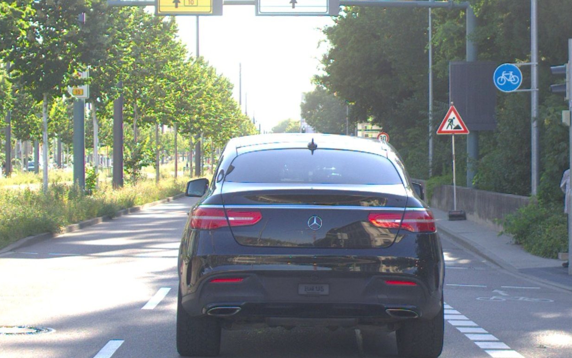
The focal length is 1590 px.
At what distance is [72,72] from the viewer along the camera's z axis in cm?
3954

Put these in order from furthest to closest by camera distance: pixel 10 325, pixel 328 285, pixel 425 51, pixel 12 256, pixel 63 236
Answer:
pixel 425 51, pixel 63 236, pixel 12 256, pixel 10 325, pixel 328 285

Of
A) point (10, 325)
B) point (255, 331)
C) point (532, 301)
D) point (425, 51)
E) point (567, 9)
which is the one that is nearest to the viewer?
point (255, 331)

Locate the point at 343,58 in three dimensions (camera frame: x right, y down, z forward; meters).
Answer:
(2.87, -5.93, 79.05)

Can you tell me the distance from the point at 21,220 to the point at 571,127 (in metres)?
10.3

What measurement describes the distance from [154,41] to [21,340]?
46.3 m

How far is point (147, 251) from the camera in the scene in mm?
27071

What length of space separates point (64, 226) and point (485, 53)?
1745 cm

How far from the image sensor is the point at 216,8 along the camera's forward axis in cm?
4436

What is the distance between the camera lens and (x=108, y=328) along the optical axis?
14.4 meters

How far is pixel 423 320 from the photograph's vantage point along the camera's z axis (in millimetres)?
10896

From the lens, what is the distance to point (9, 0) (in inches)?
1144

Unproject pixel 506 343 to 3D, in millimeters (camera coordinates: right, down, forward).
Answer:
(1876, 1394, 13582)

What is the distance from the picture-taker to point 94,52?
129 feet

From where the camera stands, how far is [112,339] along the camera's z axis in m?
13.5

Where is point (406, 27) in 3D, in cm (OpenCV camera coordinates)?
(478, -598, 6333)

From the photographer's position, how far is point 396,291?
10.7m

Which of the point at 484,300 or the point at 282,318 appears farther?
the point at 484,300

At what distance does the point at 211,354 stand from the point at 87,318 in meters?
4.07

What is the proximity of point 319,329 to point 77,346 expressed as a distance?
105 inches

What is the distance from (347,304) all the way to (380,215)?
2.14 ft

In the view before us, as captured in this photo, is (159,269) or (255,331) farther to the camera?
(159,269)

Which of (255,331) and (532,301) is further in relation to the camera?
(532,301)
